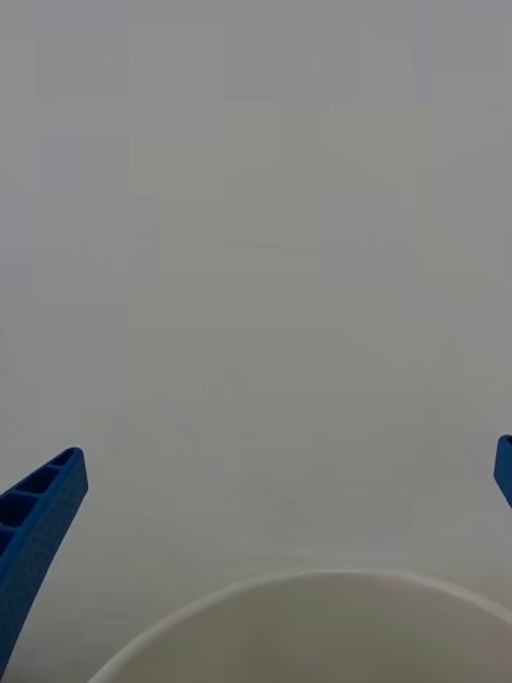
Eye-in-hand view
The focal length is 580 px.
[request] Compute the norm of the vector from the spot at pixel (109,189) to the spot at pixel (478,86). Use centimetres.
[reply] It's about 18.3 centimetres.
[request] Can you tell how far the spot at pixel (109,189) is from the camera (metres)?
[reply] The depth is 0.289 metres.
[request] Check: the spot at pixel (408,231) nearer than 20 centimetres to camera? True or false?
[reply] false
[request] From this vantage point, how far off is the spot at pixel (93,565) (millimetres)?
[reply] Maybe 342 millimetres.
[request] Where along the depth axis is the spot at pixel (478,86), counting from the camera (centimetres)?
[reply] That's 24.3 centimetres.
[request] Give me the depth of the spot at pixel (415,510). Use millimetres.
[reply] 286 millimetres from the camera.
